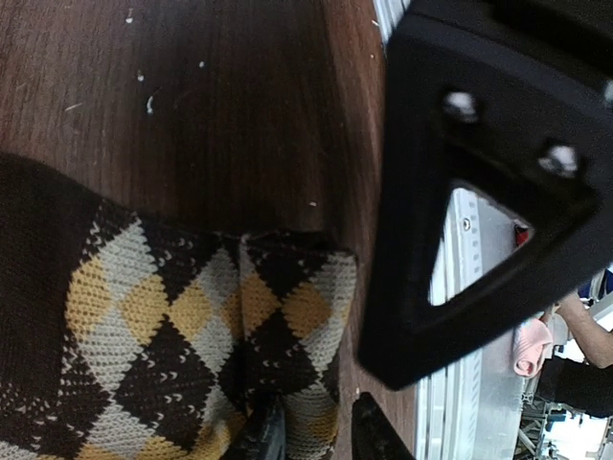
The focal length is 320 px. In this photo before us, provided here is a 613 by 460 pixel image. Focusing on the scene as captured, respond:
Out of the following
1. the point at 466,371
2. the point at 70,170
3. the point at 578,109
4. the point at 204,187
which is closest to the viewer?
the point at 578,109

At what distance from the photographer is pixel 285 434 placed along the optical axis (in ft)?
0.280

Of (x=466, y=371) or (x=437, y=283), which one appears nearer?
(x=437, y=283)

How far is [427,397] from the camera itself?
18.7cm

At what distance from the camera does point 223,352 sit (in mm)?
84

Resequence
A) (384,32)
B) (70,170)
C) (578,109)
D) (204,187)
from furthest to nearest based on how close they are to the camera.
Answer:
1. (384,32)
2. (204,187)
3. (70,170)
4. (578,109)

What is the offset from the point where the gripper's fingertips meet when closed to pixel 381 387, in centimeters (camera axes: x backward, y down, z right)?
(-5.5, 2.1, 3.3)

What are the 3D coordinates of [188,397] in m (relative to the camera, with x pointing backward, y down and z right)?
(-0.071, 0.040, -0.032)

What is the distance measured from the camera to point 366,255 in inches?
5.60

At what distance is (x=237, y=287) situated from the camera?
0.295 ft

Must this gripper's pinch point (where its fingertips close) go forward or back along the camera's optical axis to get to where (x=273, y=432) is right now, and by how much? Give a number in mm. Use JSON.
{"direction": "back", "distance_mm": 18}

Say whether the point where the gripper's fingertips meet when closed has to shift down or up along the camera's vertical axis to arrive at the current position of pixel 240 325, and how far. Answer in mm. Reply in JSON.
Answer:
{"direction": "up", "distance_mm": 28}

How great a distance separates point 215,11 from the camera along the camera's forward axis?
0.295 feet

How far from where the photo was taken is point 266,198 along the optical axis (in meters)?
0.104

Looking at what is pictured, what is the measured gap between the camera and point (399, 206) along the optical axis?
63 millimetres

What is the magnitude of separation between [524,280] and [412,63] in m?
0.045

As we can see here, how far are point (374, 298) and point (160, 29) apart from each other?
0.321 feet

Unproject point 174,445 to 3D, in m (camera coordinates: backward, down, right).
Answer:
(-0.064, 0.051, -0.035)

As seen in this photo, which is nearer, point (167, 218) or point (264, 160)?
point (167, 218)

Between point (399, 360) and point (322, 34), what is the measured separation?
5.50 inches

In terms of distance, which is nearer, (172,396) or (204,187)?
(172,396)

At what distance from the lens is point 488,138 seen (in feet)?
0.173

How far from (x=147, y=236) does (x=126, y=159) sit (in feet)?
0.072

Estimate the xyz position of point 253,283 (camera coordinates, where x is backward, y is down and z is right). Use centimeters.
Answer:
(-8.6, 1.2, -1.7)

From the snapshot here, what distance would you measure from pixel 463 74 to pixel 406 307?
0.158ft

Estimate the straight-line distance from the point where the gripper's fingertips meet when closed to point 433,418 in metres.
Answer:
0.150

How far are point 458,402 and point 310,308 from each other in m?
0.218
